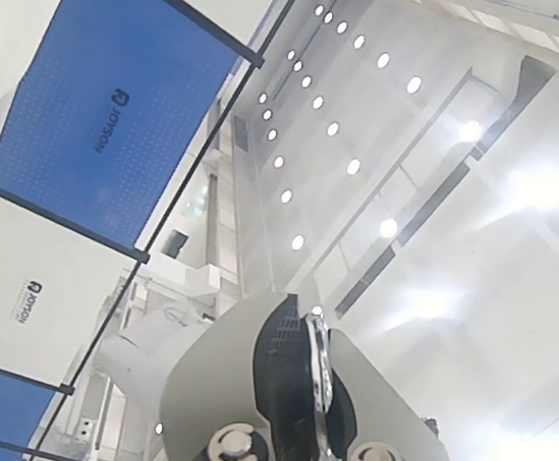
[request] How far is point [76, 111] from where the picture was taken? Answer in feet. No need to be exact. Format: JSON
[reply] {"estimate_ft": 10}
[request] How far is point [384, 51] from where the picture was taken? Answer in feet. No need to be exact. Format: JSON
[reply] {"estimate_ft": 33}
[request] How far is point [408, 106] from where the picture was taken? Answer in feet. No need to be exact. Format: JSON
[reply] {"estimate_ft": 29}
